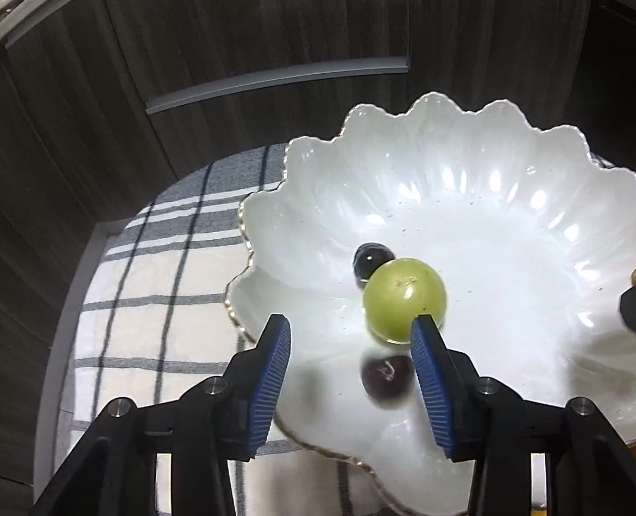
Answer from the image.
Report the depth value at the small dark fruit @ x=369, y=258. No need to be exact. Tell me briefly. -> In this image, the depth of the small dark fruit @ x=369, y=258 is roughly 21 cm.
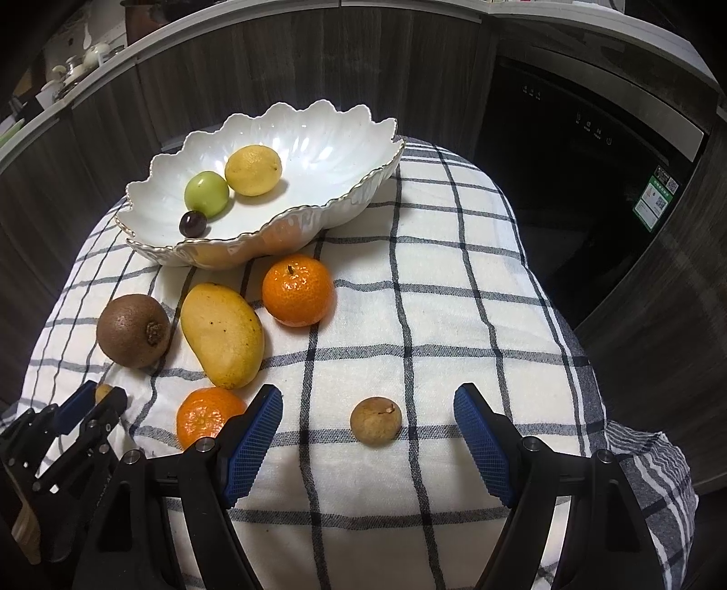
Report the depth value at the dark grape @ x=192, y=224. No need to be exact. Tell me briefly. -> In this image, the depth of the dark grape @ x=192, y=224 is roughly 21 cm.
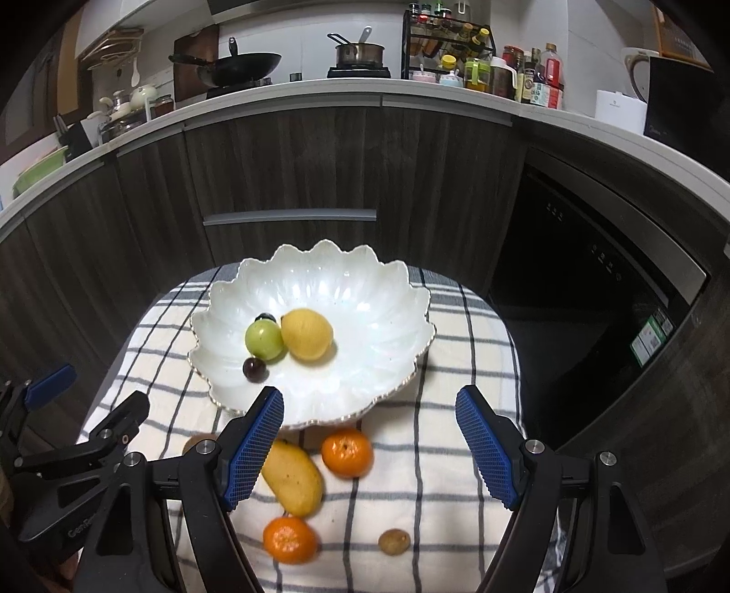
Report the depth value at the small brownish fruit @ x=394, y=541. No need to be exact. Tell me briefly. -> In this image, the depth of the small brownish fruit @ x=394, y=541 is roughly 18 cm.
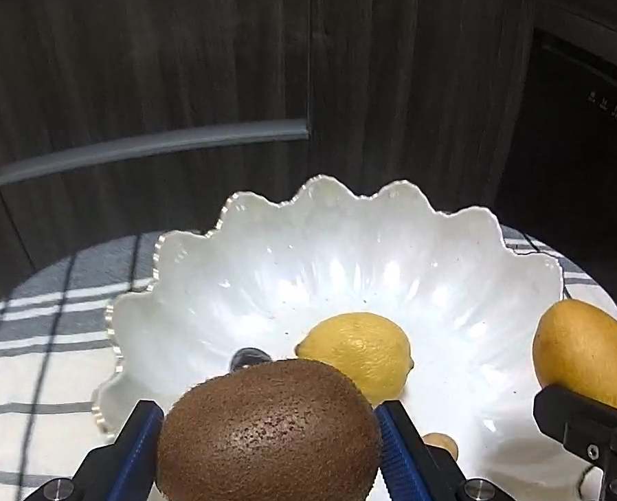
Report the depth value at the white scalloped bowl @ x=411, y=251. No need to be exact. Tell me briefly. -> In this image, the depth of the white scalloped bowl @ x=411, y=251 is roughly 31 cm.
